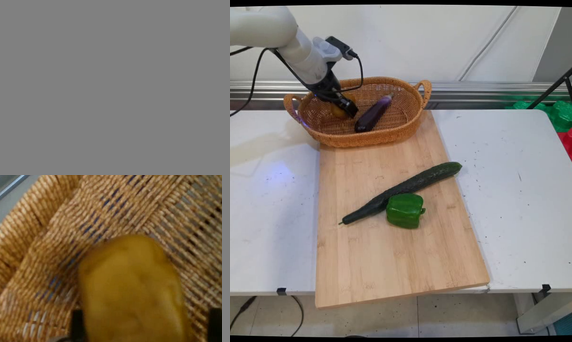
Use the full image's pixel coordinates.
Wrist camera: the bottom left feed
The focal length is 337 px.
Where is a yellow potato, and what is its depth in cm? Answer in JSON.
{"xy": [136, 304], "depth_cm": 16.3}
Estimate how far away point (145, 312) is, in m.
0.162
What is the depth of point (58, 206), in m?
0.180
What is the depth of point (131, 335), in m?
0.160
